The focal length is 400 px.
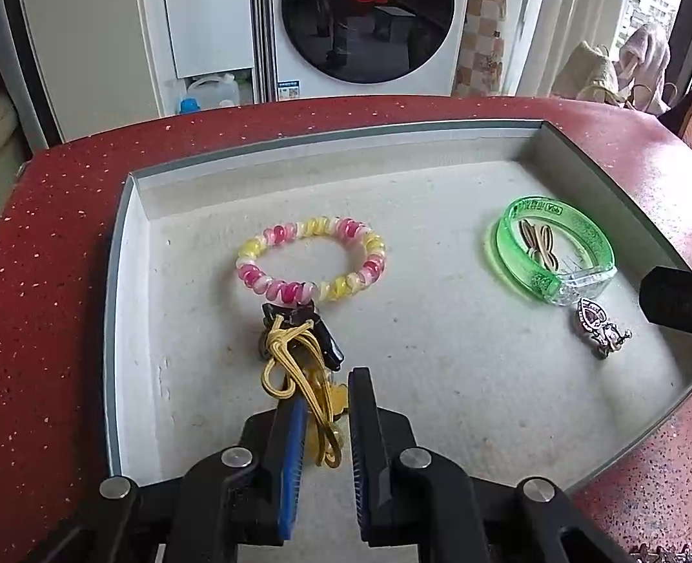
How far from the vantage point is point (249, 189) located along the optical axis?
22.4 cm

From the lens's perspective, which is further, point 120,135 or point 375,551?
point 120,135

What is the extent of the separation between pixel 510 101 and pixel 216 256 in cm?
33.3

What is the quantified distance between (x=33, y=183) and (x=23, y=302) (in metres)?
0.135

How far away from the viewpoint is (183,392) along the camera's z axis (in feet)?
0.500

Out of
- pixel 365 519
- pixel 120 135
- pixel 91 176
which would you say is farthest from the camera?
pixel 120 135

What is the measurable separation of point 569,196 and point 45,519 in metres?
0.358

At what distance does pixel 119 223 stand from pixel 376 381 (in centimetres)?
13.9

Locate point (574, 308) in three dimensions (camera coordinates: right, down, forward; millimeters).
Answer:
(121, 14, 186)

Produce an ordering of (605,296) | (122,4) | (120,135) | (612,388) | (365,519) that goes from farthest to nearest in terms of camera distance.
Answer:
(122,4)
(120,135)
(605,296)
(612,388)
(365,519)

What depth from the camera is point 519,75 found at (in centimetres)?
117.8

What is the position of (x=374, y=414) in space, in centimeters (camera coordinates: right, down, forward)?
(0.7, 3.4, 9.7)

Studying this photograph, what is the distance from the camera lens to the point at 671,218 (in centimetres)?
25.8

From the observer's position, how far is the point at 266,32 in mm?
778

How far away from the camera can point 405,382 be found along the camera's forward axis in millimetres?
159

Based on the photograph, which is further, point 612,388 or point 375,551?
point 612,388

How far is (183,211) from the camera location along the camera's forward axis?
0.713 feet

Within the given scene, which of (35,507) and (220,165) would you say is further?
(220,165)

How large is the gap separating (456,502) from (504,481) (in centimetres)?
8.7

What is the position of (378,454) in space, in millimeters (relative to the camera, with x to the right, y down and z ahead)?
(7, 38, 83)

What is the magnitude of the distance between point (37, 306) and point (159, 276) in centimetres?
8.2

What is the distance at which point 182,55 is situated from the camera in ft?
3.018

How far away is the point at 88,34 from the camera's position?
0.554 meters
